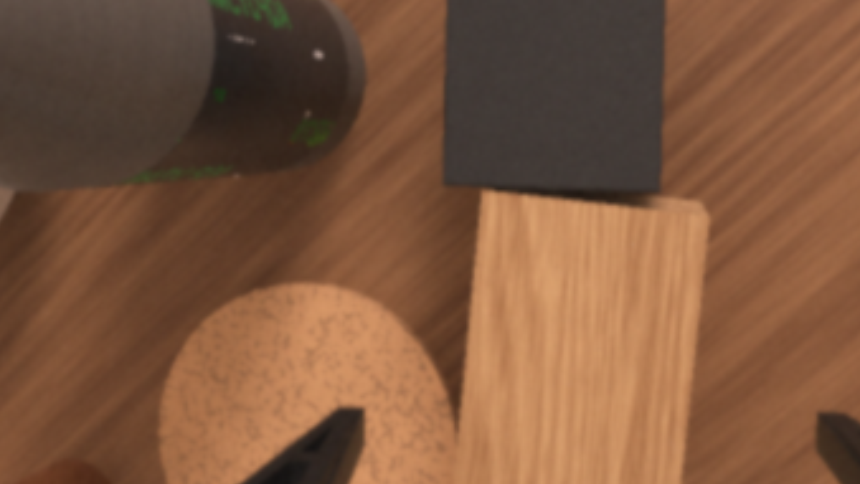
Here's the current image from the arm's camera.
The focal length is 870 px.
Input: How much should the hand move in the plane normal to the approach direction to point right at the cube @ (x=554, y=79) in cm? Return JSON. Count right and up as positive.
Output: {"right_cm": -0.2, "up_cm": 4.7}
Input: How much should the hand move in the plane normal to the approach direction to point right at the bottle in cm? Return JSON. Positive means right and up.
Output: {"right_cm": -8.7, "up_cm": 5.6}
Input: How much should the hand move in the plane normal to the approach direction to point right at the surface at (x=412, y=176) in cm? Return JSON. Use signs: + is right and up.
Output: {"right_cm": -4.1, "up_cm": 1.7}
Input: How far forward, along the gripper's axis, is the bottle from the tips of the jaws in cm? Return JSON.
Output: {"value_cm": 1.7}
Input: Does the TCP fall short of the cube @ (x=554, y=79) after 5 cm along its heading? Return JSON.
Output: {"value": true}
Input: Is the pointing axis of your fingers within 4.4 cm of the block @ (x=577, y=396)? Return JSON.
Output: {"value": true}
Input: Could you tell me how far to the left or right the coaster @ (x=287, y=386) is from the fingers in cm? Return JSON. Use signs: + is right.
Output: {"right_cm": -7.9}
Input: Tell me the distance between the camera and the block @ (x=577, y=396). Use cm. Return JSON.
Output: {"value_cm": 19.7}
